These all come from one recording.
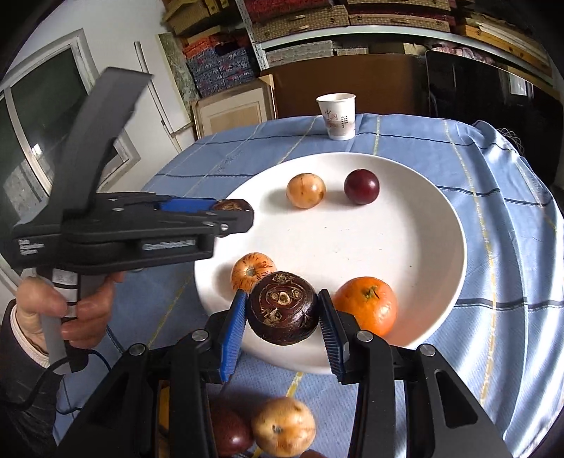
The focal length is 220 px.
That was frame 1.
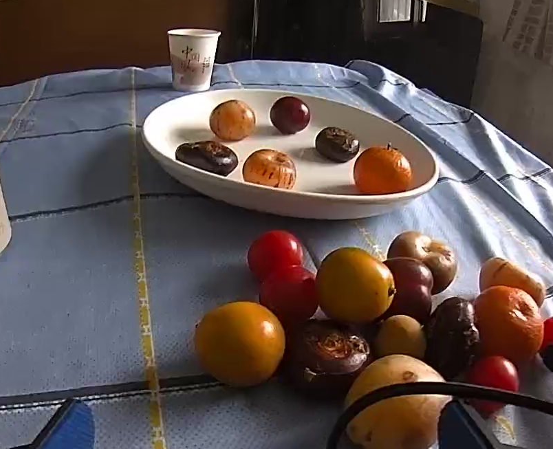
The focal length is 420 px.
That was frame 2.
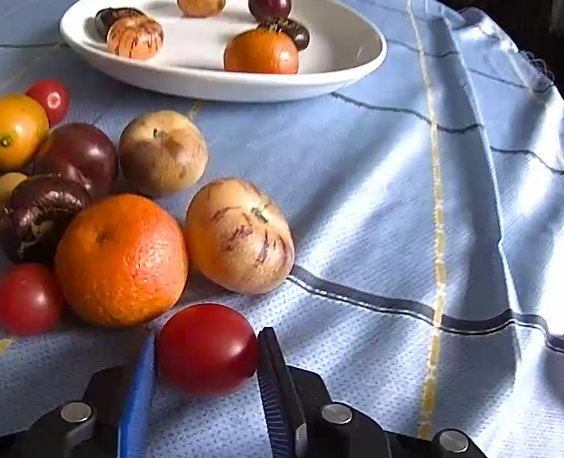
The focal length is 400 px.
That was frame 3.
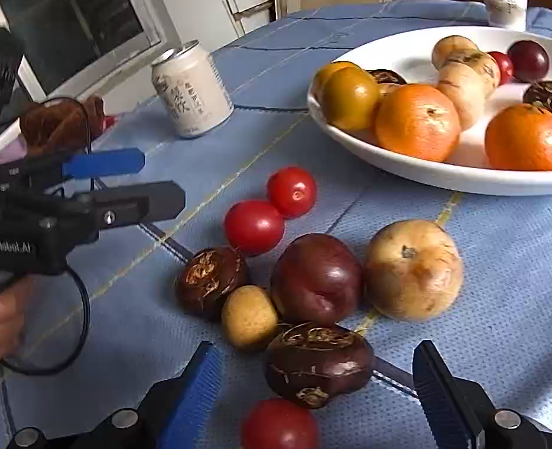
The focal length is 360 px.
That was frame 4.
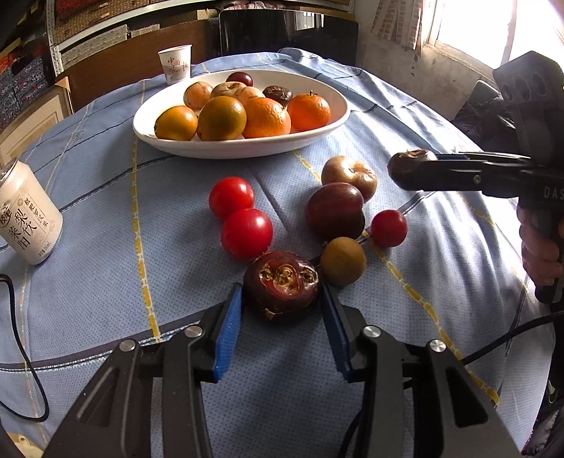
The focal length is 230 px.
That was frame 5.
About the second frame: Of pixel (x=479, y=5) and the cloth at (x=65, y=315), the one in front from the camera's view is the cloth at (x=65, y=315).
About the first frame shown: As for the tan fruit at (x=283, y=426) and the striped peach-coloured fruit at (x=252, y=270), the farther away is the striped peach-coloured fruit.
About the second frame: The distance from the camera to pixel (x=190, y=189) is 0.322 m.
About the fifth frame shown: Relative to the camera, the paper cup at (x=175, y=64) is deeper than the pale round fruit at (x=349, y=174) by 0.169 m.
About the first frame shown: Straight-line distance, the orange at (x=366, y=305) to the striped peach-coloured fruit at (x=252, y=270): 0.092 m.
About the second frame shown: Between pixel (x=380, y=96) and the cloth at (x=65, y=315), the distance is 0.551 m.
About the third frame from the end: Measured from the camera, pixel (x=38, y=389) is 0.109 m away.
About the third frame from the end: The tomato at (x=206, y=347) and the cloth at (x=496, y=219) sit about 0.177 m from each other.
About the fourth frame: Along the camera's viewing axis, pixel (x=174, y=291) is 0.207 m out.
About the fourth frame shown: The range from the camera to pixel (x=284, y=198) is 0.202 m.
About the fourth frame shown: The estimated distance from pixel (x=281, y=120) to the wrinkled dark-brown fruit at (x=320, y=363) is 0.251 m.
